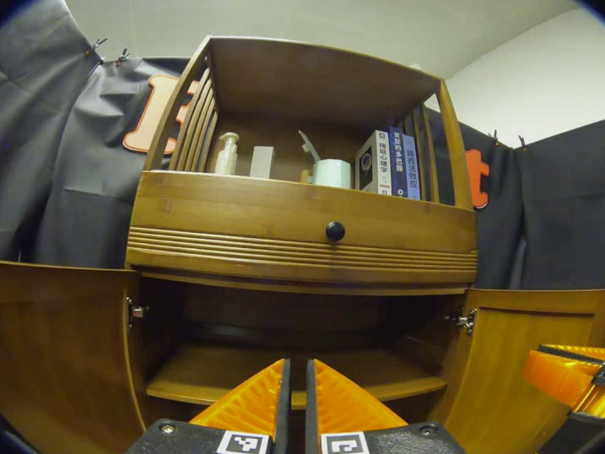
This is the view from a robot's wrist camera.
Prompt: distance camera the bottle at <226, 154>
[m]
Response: around 0.593 m

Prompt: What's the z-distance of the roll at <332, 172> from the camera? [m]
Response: around 0.522 m

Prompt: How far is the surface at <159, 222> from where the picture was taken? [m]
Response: around 0.306 m

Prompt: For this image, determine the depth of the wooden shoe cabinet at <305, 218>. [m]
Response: around 0.341 m

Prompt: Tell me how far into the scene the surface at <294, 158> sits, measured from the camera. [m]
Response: around 0.754 m

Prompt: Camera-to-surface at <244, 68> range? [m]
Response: around 0.568 m

